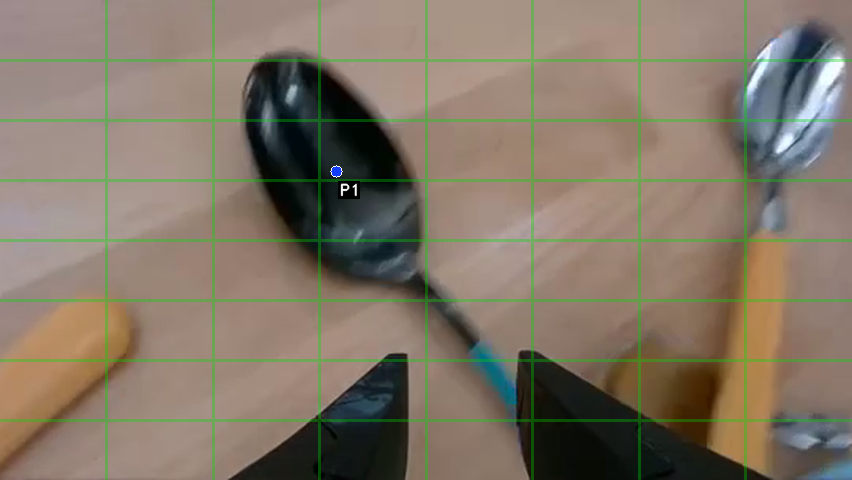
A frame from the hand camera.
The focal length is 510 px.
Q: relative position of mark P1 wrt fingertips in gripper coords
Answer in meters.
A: left: 0.028m, up: 0.039m and forward: 0.034m
